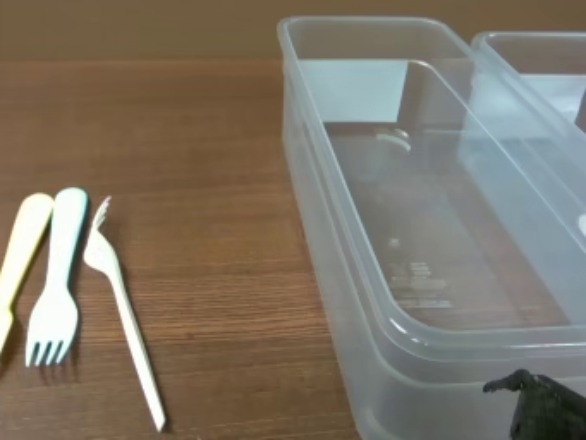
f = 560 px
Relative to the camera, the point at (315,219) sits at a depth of thirteen inches.
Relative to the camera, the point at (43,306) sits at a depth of twelve inches.
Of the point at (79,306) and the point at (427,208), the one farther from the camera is the point at (427,208).
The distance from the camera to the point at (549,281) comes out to fourteen inches.
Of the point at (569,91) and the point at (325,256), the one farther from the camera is the point at (569,91).
